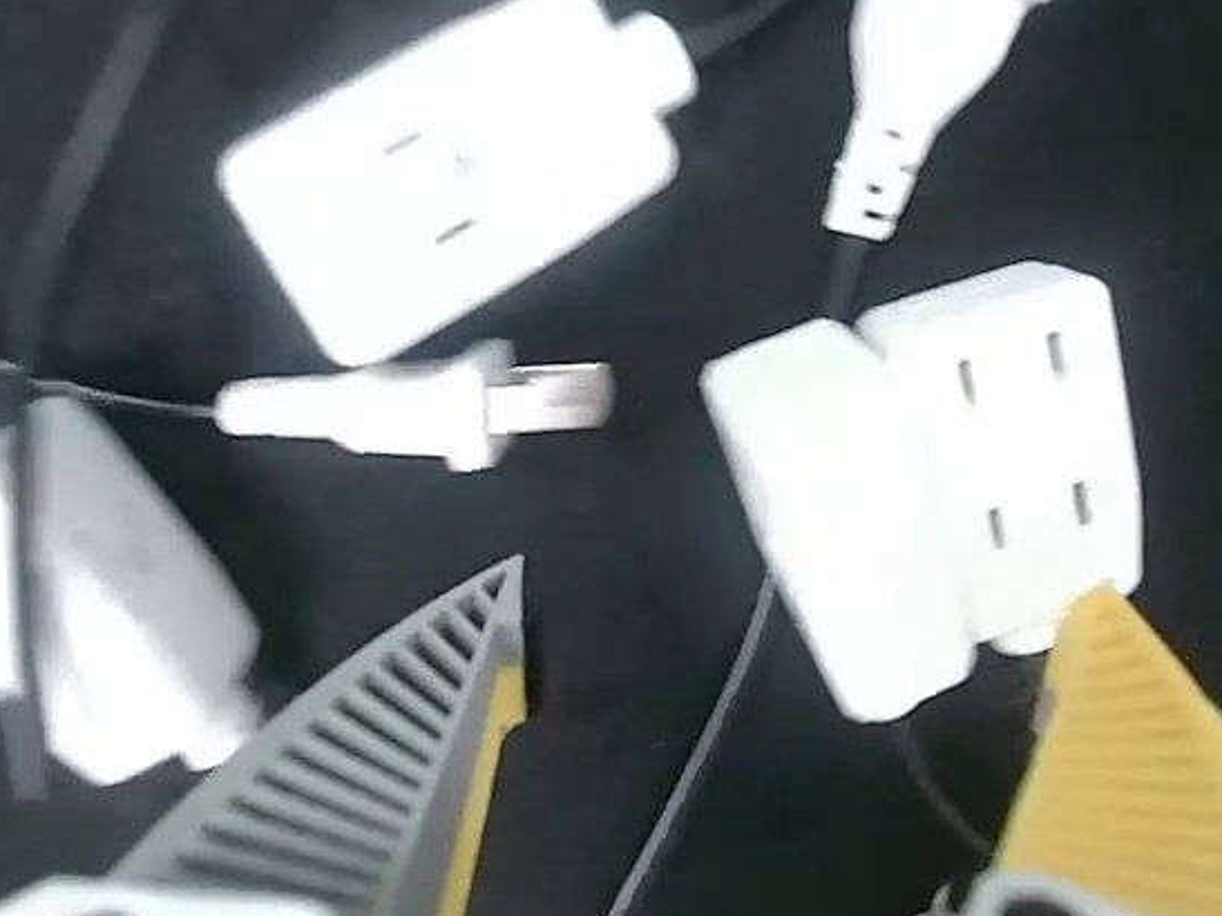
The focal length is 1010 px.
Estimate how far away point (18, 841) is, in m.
0.169
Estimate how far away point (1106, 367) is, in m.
0.133
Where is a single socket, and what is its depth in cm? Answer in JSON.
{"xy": [459, 157], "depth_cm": 12.0}
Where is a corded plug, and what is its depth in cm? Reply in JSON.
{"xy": [932, 32], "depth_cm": 12.8}
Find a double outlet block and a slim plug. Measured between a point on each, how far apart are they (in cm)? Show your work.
Double outlet block: pixel (1006, 434), depth ≈ 13.4 cm
Slim plug: pixel (380, 412), depth ≈ 13.4 cm
Difference across the image ≈ 8.2 cm
Depth difference = 13.4 − 13.4 = 0.0 cm
Distance = √(difference across the image² + depth difference²) = √(8.2² + 0.0²) = 8.2 cm
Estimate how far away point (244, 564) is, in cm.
15.7
